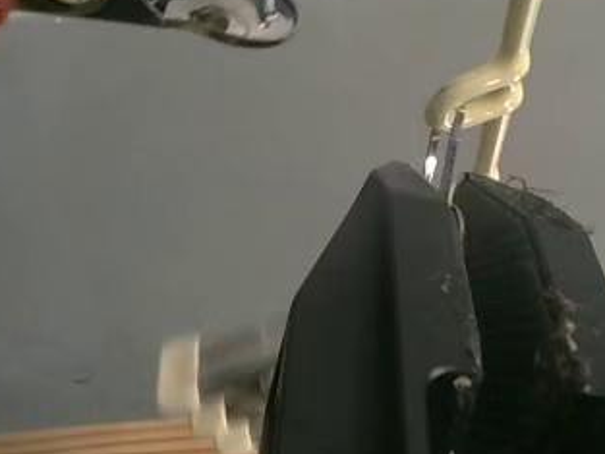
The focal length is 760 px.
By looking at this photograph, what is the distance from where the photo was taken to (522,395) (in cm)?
6.7

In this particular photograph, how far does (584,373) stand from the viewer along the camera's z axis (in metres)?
0.063

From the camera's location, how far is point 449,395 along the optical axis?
0.064 m

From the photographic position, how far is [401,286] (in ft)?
0.225

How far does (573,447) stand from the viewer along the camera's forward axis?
6.4 cm

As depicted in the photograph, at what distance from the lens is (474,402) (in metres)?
0.071

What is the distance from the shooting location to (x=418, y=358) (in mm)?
64

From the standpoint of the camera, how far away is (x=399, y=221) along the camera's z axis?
0.075 metres
